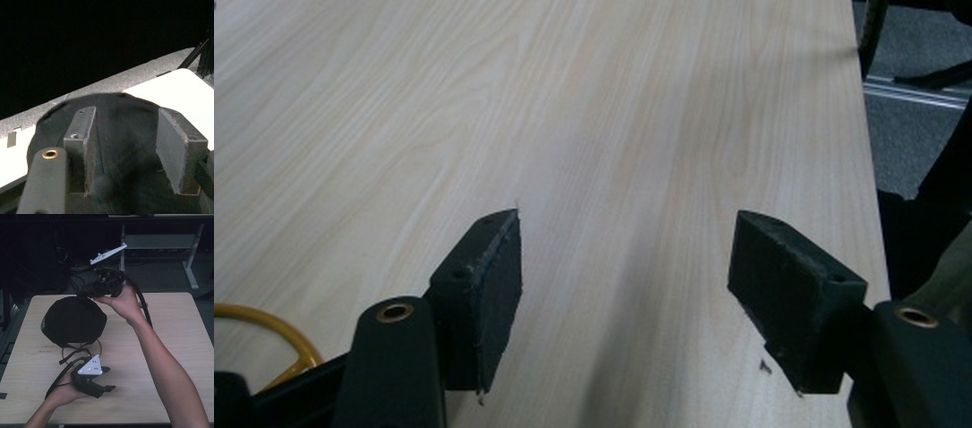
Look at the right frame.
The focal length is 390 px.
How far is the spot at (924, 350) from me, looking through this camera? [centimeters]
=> Around 5.9 centimeters
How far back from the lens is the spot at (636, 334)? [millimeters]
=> Around 165 millimeters
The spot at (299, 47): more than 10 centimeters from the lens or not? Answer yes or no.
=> Yes
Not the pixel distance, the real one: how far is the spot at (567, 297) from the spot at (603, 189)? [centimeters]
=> Around 6.2 centimeters
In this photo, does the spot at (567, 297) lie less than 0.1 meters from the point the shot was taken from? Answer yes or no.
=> No
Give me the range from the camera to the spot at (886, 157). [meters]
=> Around 1.086 meters
